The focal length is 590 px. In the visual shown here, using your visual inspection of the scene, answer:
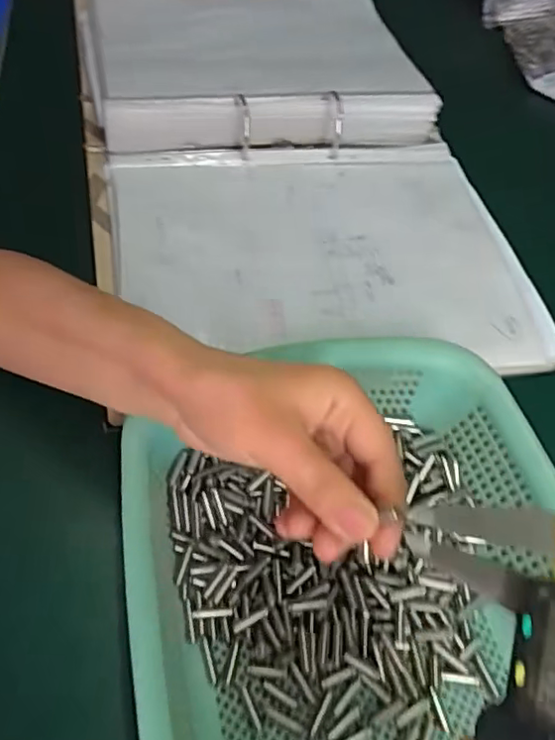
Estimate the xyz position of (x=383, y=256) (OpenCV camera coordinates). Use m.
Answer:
(0.083, -0.091, 0.470)

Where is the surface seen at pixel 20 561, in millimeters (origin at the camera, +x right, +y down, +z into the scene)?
(-164, 122, 379)

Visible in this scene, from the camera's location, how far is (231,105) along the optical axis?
1.644 ft

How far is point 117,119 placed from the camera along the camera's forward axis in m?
0.484

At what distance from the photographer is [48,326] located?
0.305 meters

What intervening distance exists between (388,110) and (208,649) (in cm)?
46.9

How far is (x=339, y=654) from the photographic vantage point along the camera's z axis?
31.8cm

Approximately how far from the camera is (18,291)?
1.057 ft

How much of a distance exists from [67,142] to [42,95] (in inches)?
3.28

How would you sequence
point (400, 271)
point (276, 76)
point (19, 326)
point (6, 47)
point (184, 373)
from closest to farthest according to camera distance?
point (184, 373), point (19, 326), point (400, 271), point (276, 76), point (6, 47)

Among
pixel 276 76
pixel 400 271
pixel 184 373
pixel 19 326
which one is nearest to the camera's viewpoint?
pixel 184 373

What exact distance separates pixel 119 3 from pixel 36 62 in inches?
16.57

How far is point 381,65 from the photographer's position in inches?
23.10

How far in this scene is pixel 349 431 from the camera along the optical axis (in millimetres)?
257

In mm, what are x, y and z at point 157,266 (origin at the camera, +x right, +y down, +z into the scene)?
(-89, -77, 431)

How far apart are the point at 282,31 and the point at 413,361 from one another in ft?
1.432

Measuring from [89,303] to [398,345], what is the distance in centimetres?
18.0

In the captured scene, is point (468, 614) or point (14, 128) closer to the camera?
point (468, 614)

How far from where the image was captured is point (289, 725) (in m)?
0.307

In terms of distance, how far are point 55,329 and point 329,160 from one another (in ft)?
1.020

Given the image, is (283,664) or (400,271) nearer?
(283,664)

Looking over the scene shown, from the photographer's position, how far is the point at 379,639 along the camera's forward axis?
1.071 feet

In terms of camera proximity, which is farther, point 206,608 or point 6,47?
point 6,47
